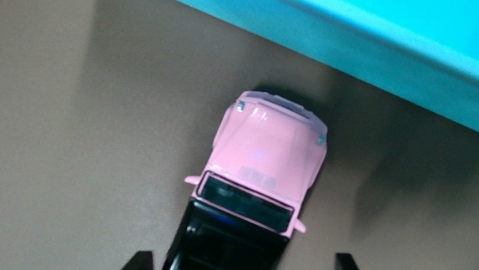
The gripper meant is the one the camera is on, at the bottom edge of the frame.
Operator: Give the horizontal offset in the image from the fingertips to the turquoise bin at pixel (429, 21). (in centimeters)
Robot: Roughly 9 centimeters to the right.
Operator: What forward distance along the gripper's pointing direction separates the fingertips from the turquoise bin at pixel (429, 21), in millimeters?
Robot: Around 17 millimeters to go.
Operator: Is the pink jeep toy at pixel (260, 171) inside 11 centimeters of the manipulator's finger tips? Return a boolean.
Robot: True
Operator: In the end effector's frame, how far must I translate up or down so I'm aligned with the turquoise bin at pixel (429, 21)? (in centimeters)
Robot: Go 12 centimeters up.
